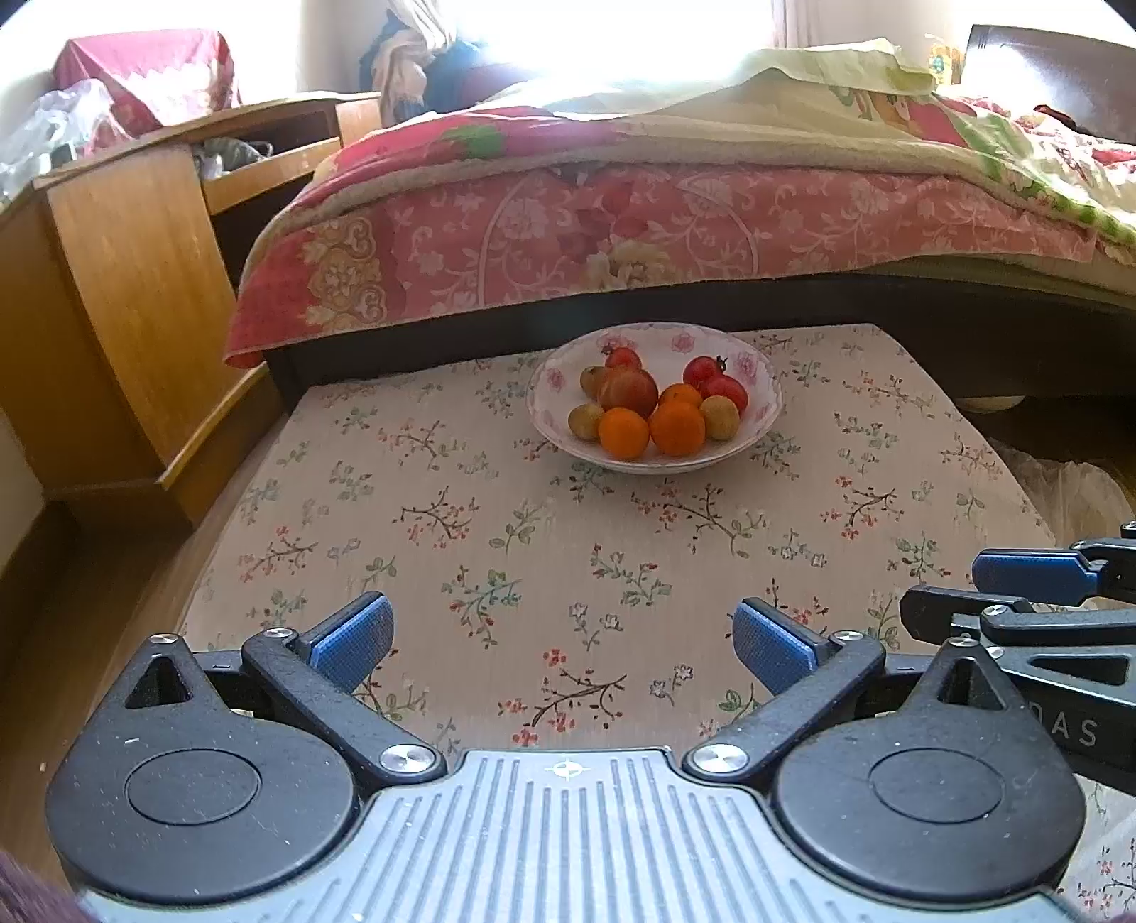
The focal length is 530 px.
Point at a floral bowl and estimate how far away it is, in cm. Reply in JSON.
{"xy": [664, 347], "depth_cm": 42.4}
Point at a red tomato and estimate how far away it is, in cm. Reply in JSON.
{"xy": [723, 385], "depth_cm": 35.4}
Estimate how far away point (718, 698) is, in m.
0.226
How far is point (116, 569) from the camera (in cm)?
68.6
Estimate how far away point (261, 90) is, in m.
1.323
